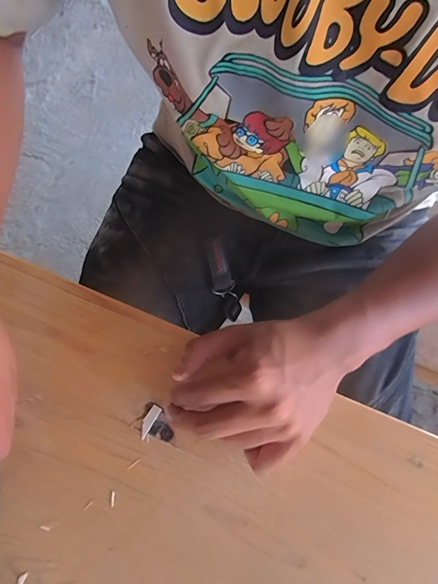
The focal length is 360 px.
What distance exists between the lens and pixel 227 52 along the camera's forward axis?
0.800 ft

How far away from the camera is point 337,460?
0.310m

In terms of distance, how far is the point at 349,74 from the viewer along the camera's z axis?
0.237 m

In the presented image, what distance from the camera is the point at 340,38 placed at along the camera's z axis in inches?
8.50

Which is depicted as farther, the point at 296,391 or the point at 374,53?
the point at 296,391

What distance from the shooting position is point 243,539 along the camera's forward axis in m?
0.289

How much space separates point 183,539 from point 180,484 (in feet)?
0.128

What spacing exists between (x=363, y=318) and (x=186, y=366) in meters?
0.153

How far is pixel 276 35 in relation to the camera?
0.726 feet

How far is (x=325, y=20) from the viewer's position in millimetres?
206

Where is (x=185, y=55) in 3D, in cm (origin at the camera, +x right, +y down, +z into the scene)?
(-2.3, -16.3, 25.0)

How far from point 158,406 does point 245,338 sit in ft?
0.333

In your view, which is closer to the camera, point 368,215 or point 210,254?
point 368,215

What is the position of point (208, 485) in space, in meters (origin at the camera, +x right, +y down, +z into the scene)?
(-0.009, 0.160, 0.301)

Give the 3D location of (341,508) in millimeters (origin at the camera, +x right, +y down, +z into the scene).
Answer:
(101, 178, 299)

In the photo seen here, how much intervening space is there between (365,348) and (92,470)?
0.827 feet

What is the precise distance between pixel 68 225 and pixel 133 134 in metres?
0.417

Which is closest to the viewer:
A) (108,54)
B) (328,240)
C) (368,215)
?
(368,215)

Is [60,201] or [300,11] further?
[60,201]

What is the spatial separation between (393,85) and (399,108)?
0.018m

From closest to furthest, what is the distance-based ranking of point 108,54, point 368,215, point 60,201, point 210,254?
point 368,215 < point 210,254 < point 60,201 < point 108,54

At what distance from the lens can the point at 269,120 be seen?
29.3 cm

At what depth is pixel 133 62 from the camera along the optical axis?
1410mm
